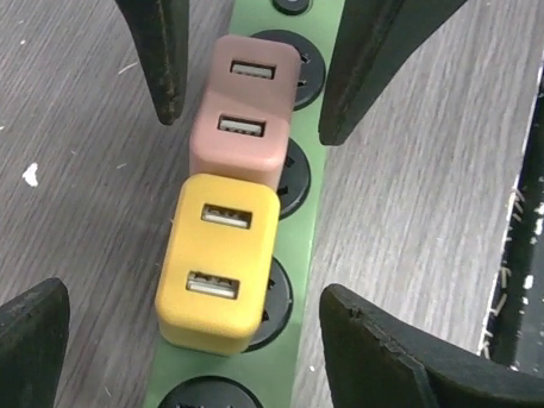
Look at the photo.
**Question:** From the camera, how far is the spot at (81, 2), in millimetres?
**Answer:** Somewhere near 238 millimetres.

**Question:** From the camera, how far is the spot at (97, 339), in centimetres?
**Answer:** The spot at (97, 339) sits about 18.3 centimetres away.

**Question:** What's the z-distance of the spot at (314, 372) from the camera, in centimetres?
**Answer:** Around 19.0 centimetres.

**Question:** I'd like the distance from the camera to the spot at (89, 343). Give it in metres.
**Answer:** Estimated at 0.182 metres.

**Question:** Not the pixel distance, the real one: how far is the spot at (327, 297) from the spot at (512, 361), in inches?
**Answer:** Best guess: 4.1 inches.

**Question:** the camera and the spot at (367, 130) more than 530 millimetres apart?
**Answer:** No.

